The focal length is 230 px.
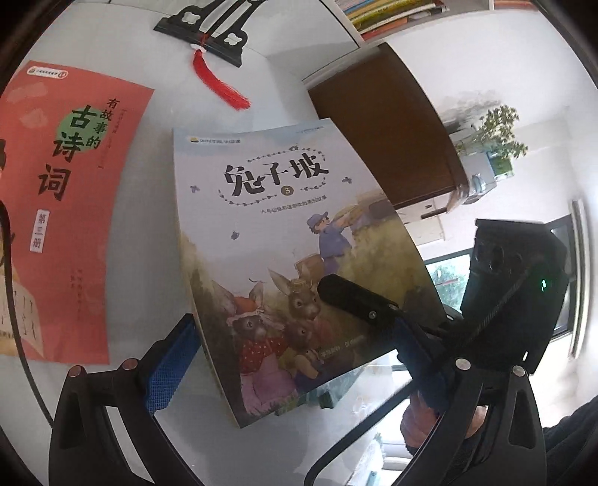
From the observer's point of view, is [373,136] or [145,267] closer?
[145,267]

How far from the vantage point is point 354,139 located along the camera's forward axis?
1.455 ft

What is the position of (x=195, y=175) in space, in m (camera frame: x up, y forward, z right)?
(0.056, 0.157, -0.077)

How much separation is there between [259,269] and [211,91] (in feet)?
0.738

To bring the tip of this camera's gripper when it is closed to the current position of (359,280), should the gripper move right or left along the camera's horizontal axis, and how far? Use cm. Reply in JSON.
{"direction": "right", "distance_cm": 4.4}

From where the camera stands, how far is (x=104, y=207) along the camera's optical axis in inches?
4.25

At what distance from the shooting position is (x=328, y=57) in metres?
0.384

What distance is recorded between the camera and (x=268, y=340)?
0.121m

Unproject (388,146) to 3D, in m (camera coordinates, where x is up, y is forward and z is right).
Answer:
(0.206, 0.401, 0.185)

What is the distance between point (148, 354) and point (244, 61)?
41.4cm

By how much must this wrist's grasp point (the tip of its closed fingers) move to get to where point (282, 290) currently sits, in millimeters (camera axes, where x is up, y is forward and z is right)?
(9, 9, -8)

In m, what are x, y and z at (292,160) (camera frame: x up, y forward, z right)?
(0.080, 0.197, -0.004)

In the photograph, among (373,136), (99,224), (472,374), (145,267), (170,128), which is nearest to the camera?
(472,374)

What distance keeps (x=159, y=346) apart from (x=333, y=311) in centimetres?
10.3

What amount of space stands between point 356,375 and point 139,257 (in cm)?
28.3

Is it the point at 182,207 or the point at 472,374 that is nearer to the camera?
the point at 472,374

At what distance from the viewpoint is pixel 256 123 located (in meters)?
0.263

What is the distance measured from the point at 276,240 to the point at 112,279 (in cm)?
11.3

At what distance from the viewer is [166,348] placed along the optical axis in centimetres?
7.3

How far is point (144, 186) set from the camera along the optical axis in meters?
0.137

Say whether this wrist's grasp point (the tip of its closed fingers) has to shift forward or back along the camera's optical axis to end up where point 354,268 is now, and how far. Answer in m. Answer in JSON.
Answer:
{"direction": "forward", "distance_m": 0.027}

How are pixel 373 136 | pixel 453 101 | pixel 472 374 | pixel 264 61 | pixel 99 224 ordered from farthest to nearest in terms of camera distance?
pixel 453 101
pixel 373 136
pixel 264 61
pixel 99 224
pixel 472 374

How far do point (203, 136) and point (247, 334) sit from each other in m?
0.175

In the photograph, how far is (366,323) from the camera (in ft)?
0.464

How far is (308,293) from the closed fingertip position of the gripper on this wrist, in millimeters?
17

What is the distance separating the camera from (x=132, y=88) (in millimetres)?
125
